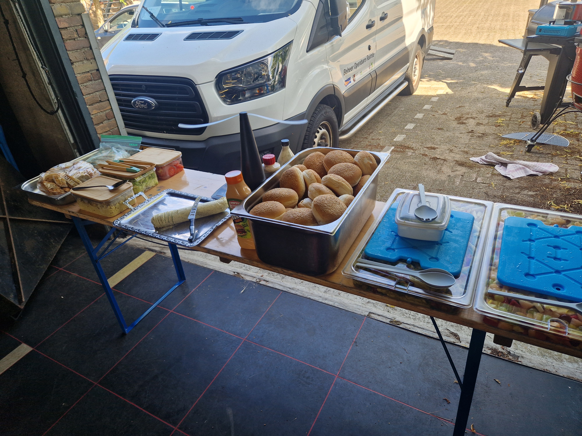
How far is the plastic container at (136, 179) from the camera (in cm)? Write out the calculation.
Edges: (101, 173), (155, 173)
Actual size across the view ≈ 25.5 cm
Size in pixels = 155 - 101 = 54 px
Focal length ≈ 390 px
Depth = focal length × actual size / size in pixels = 390 × 25.5 / 54 = 184.2 cm
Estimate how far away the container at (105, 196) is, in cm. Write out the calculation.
Edges: (70, 190), (127, 207)
Actual size across the view ≈ 25.0 cm
Size in pixels = √((127 - 70)² + (207 - 190)²) = 59 px
Depth = focal length × actual size / size in pixels = 390 × 25.0 / 59 = 165.3 cm
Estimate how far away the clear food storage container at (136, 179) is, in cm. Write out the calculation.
Edges: (99, 171), (156, 173)
Actual size across the view ≈ 26.4 cm
Size in pixels = √((156 - 99)² + (173 - 171)²) = 57 px
Depth = focal length × actual size / size in pixels = 390 × 26.4 / 57 = 180.6 cm
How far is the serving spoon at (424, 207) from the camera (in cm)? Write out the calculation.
Edges: (418, 185), (435, 219)
Actual size across the view ≈ 11.3 cm
Size in pixels = √((435 - 418)² + (219 - 185)²) = 38 px
Depth = focal length × actual size / size in pixels = 390 × 11.3 / 38 = 116.0 cm
